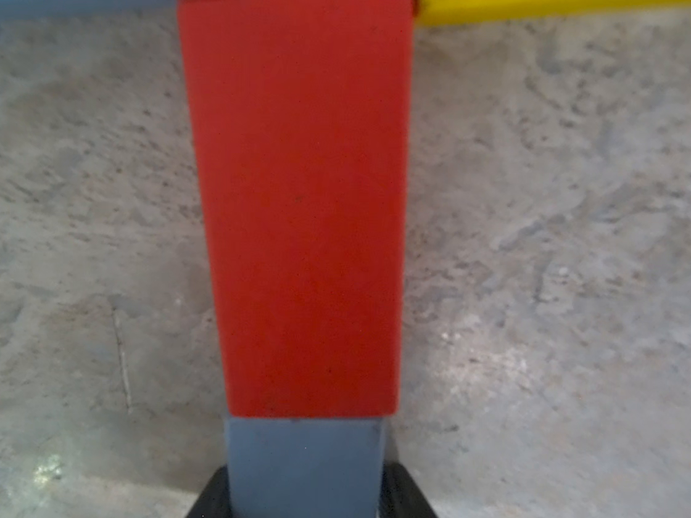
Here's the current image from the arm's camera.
(1) Please find the distance between the light blue block at (306,467) and the gripper's fingertips. Give it in inches.
Solution: 0.8 inches
